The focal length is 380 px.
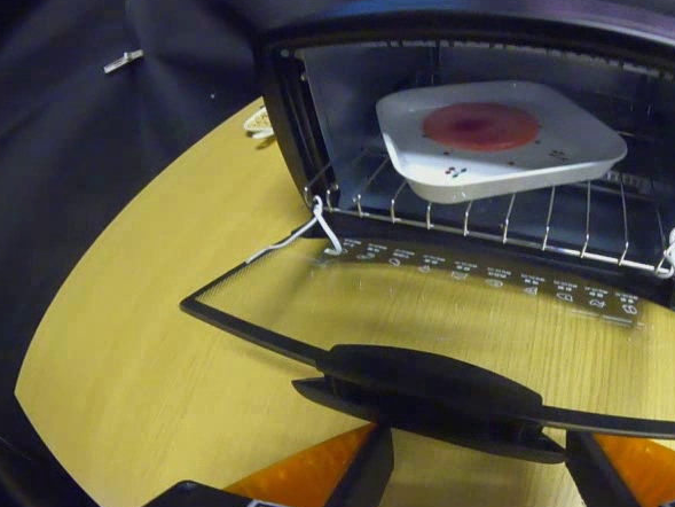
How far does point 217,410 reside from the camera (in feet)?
0.79

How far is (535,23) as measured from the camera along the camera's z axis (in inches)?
4.22

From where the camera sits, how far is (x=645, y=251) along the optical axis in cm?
16.3

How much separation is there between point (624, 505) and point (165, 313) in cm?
36.3

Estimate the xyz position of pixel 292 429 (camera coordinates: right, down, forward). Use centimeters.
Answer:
(-3.7, 12.2, 21.4)

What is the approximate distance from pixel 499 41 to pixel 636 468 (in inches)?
7.54

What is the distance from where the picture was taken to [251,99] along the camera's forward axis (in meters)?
0.84

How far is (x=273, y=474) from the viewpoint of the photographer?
10.5cm

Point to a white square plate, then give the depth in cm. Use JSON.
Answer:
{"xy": [500, 146], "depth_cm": 21.0}

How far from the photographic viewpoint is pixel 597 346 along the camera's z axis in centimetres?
17.9

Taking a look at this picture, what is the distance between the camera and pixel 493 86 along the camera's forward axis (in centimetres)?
26.0

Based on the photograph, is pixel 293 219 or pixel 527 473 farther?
pixel 293 219

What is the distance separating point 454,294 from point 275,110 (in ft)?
0.59

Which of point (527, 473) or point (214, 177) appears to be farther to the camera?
point (214, 177)

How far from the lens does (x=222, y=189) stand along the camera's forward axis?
1.479 feet

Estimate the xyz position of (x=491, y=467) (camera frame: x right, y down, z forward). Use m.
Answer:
(0.071, 0.133, 0.159)

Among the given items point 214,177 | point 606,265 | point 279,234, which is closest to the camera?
point 606,265

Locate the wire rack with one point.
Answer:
(528, 218)

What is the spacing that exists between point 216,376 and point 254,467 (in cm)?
8.4
